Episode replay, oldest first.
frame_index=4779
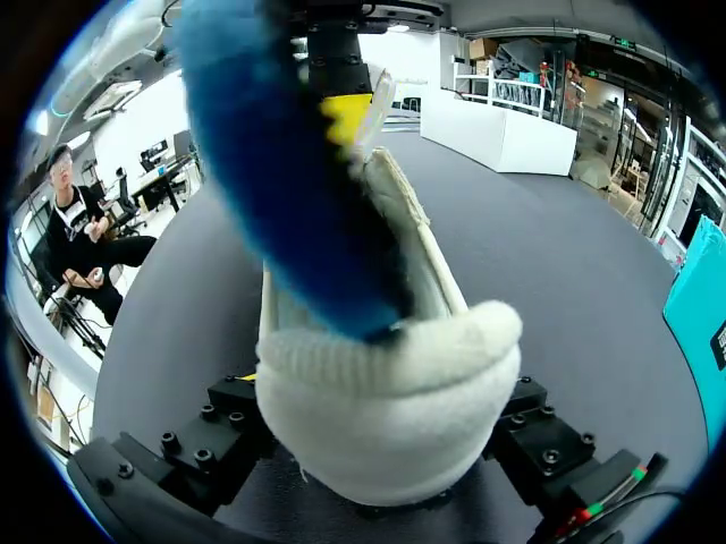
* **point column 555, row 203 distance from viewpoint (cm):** 32.8
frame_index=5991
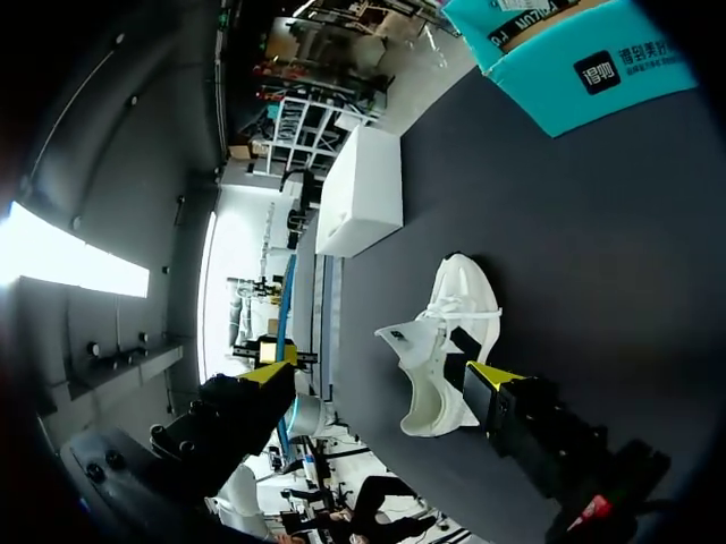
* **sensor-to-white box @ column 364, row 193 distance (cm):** 54.8
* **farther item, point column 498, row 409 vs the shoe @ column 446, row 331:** shoe @ column 446, row 331
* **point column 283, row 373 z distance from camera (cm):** 9.8
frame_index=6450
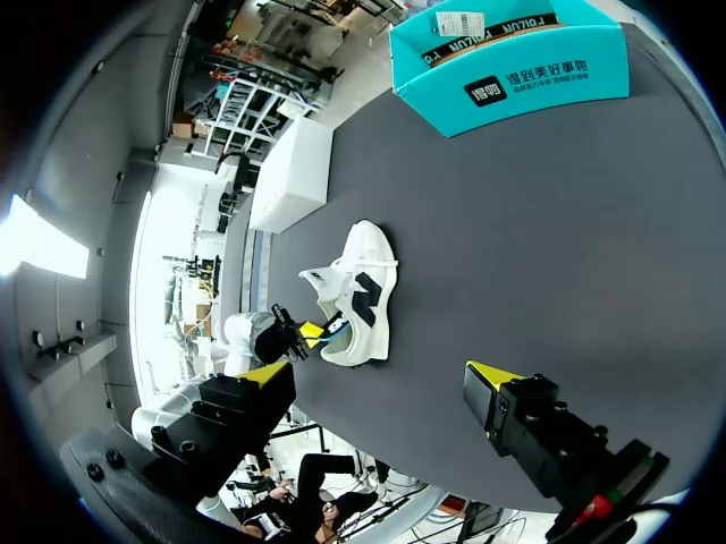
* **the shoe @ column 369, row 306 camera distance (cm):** 43.9
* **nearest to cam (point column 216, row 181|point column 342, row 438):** point column 342, row 438
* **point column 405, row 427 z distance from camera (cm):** 40.9
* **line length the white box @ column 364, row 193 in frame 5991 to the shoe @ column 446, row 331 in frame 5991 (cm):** 38.6
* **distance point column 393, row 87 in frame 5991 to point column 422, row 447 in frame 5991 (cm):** 377.0
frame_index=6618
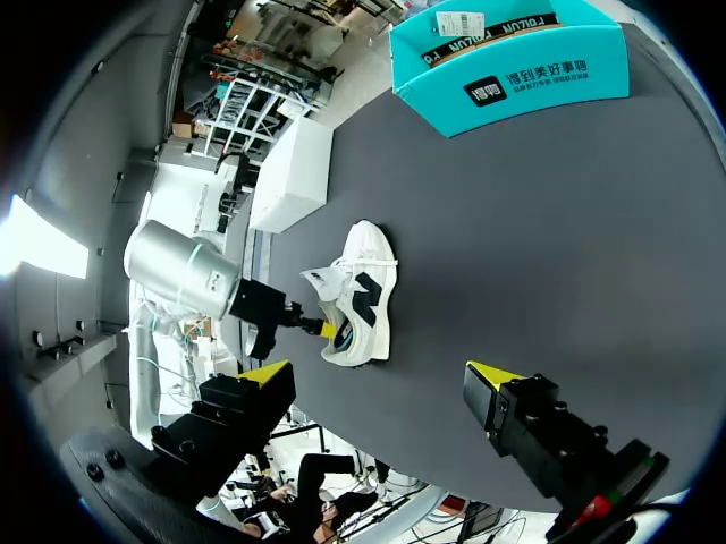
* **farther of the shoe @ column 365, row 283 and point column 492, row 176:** shoe @ column 365, row 283
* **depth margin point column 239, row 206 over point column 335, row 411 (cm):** 296.6
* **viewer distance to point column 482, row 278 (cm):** 33.9
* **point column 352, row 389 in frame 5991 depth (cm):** 81.3
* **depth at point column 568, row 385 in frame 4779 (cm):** 11.9
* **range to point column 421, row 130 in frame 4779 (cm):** 65.1
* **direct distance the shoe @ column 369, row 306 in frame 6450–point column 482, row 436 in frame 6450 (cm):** 31.1
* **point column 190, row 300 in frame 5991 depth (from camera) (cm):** 369.1
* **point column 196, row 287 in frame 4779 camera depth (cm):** 20.2
